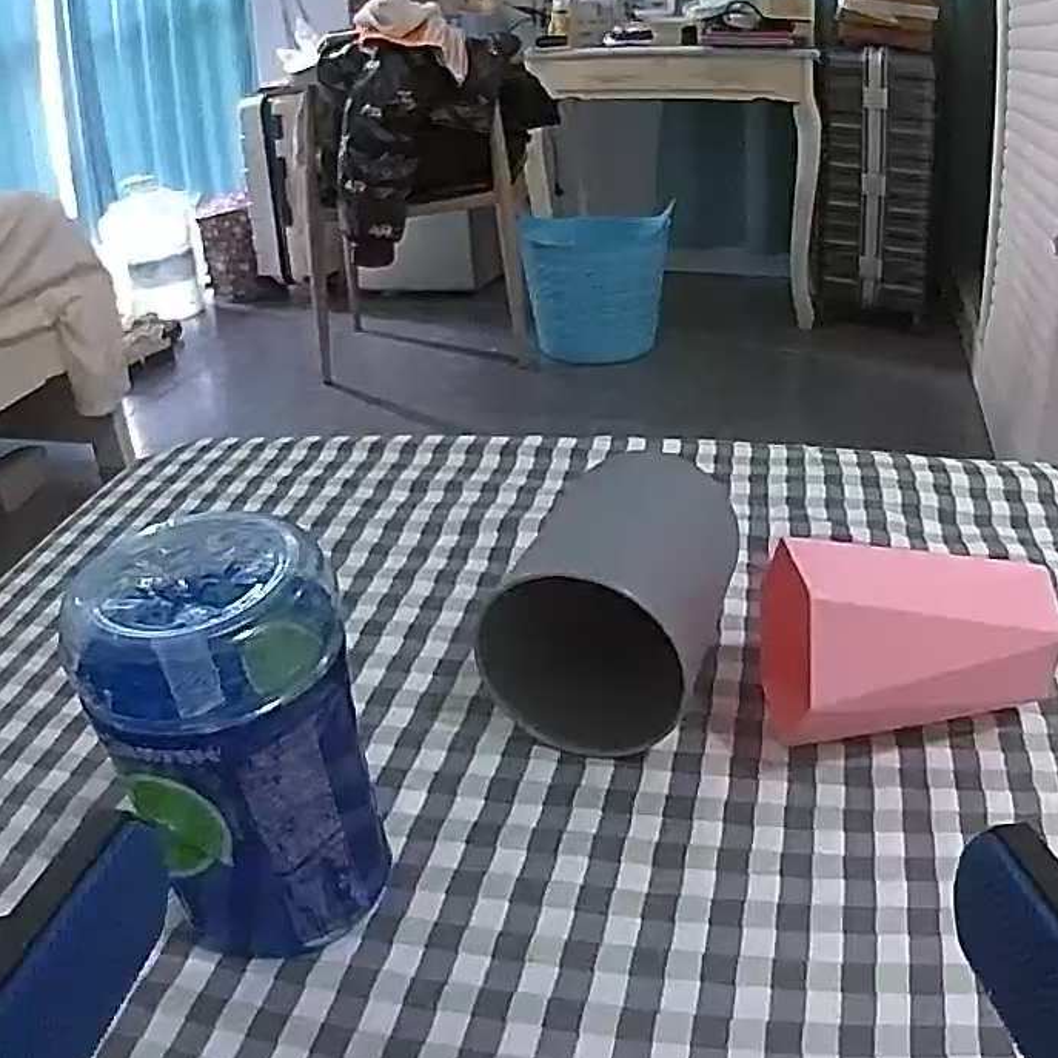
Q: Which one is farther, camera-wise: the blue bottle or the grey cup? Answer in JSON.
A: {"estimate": "grey cup"}
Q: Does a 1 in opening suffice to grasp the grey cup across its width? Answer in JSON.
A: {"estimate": false}
